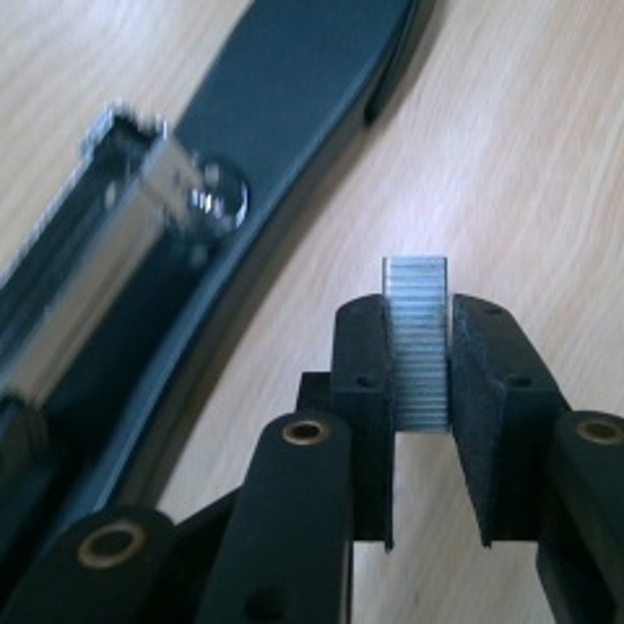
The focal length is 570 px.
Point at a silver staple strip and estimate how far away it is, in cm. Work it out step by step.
Location: (414, 274)
Opposite edges: (414, 258), (417, 429)
Apparent span = √((417 - 414)² + (429 - 258)²) = 171 px
Actual span ≈ 3.6 cm
Distance from the camera = focal length × actual span / apparent span = 570 × 3.6 / 171 = 12.0 cm
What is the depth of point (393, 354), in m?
0.11
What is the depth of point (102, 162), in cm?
11.9
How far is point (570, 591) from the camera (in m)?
0.07
